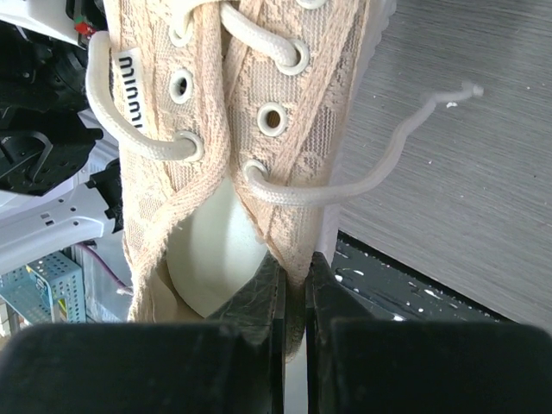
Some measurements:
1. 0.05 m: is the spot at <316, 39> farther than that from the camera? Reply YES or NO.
YES
